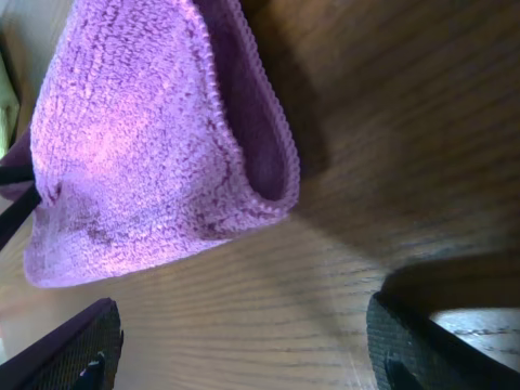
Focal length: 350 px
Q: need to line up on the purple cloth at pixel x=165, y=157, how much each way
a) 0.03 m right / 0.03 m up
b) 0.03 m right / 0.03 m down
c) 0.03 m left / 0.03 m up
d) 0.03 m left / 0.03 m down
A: c
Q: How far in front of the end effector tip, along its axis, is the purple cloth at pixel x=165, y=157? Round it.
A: 0.06 m
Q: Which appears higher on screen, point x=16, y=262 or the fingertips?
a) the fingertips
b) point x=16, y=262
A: b
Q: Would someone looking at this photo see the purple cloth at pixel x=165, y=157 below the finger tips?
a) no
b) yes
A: a
